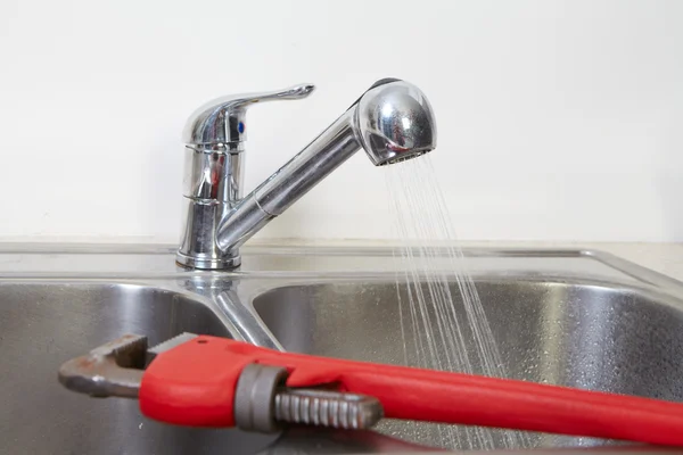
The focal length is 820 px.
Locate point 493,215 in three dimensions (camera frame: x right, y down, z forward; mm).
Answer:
(190, -15, 1022)

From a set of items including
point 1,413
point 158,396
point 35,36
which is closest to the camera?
point 158,396

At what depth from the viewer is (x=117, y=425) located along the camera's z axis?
74 centimetres

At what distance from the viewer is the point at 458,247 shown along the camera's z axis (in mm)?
958

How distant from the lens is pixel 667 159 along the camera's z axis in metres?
1.05

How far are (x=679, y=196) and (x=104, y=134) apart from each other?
717 millimetres

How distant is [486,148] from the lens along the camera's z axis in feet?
3.30

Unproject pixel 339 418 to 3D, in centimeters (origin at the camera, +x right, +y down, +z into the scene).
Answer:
(0, 9, 39)

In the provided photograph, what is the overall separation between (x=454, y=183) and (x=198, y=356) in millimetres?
613

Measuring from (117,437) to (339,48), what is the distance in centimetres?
50

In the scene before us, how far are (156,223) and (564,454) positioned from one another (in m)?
0.65

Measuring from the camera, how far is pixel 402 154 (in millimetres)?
649

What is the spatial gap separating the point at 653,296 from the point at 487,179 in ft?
0.87

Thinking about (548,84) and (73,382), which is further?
(548,84)

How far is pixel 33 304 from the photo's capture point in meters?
0.76

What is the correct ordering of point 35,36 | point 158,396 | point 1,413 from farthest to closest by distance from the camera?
point 35,36 > point 1,413 > point 158,396

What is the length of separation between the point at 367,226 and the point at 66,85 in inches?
15.0

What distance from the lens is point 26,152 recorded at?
910 millimetres

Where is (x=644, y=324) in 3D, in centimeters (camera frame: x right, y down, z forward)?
(30, 10, 82)

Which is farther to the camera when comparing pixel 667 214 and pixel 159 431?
pixel 667 214

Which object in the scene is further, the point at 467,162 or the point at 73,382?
the point at 467,162

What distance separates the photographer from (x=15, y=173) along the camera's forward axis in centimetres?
91

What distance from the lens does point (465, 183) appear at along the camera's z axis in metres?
1.01
